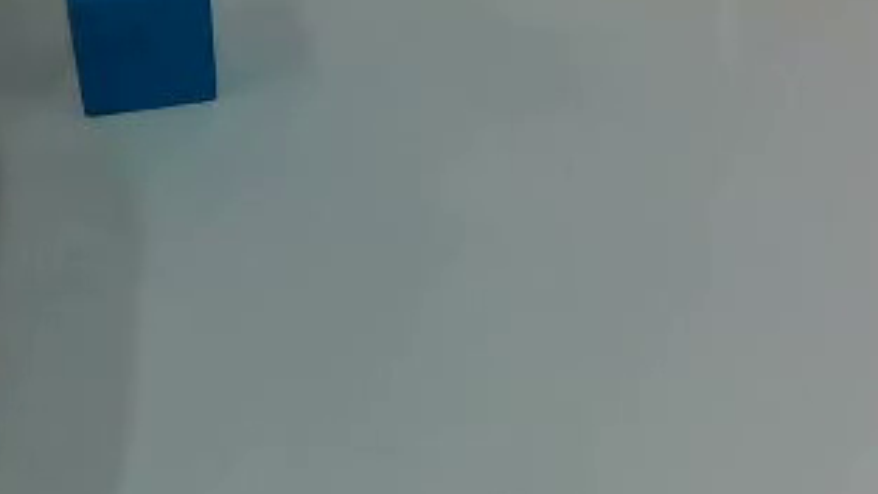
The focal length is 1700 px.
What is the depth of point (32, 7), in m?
0.664
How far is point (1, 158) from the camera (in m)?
0.605
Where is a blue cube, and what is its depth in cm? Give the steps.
Pixel: (136, 9)
Edges: (67, 20), (211, 1)
Apparent size = √((211 - 67)² + (20 - 1)²) = 145 px
Real size ≈ 5.0 cm
Distance from the camera = focal length · real size / apparent size = 1700 · 5.0 / 145 = 58.6 cm
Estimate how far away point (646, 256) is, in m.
0.559
